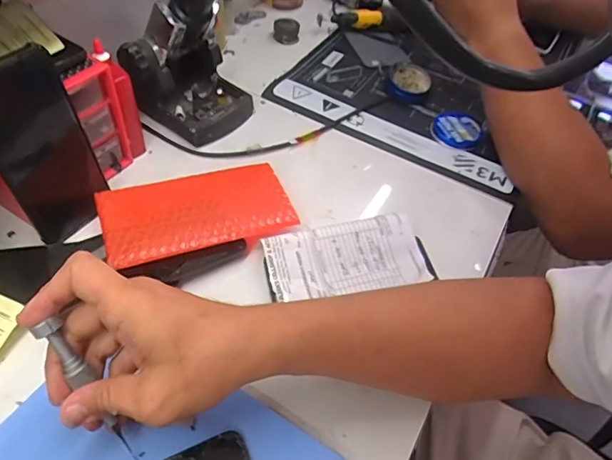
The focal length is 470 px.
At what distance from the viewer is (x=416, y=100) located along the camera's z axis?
637 mm

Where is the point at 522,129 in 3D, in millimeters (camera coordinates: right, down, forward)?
(231, -107, 503)

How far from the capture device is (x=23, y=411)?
34.3cm

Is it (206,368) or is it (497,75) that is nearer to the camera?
(206,368)

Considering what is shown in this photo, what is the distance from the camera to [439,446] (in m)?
0.533

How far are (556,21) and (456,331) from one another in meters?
0.704

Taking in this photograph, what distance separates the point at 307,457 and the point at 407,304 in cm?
13.0

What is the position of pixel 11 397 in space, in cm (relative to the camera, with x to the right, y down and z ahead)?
(-22.1, 12.6, 35.4)

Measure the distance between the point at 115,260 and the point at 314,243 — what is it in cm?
17.7

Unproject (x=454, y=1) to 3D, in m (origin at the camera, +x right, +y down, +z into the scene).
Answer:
(0.185, -0.284, 0.584)

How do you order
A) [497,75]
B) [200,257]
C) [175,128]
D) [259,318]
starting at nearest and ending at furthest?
[259,318] < [497,75] < [200,257] < [175,128]

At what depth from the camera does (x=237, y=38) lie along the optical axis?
72.2 centimetres

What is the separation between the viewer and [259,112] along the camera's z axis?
24.59 inches

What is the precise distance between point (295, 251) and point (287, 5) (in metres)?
0.533

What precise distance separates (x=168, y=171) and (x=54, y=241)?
0.143 meters

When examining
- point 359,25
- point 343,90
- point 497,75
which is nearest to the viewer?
point 497,75

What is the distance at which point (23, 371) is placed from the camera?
365 millimetres

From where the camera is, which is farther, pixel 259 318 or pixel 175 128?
pixel 175 128

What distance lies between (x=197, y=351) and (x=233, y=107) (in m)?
0.367

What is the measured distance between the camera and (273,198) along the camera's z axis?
1.549ft

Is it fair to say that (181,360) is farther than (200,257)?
No

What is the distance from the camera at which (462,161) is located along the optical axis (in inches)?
22.38

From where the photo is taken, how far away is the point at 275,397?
36.8 cm
